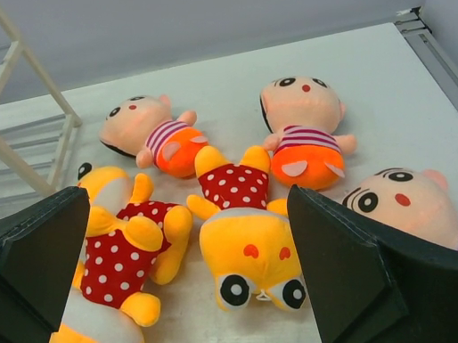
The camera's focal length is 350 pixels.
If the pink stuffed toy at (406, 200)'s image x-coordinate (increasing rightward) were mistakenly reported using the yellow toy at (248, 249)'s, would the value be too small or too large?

too small

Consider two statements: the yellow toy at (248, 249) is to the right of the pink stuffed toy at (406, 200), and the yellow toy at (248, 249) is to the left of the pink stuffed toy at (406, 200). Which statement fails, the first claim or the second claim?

the first claim

